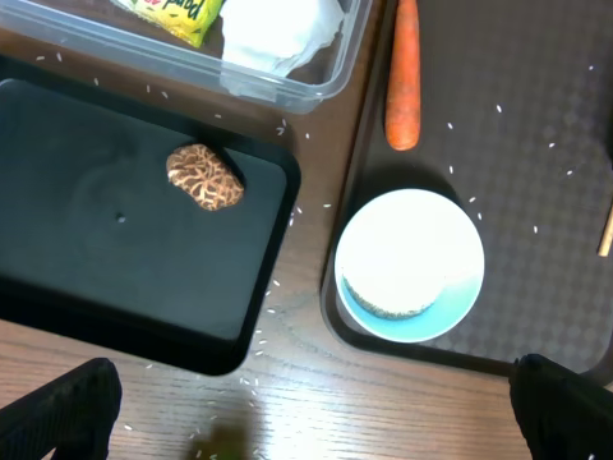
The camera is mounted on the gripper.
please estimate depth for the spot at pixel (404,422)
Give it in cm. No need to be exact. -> Around 38 cm
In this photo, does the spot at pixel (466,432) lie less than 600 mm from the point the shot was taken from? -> Yes
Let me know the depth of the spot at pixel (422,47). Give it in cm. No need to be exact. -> Around 36 cm
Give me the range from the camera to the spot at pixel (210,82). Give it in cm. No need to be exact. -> Around 34 cm
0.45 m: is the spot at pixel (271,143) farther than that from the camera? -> No
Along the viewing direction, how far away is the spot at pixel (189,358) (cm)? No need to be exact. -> Around 35 cm
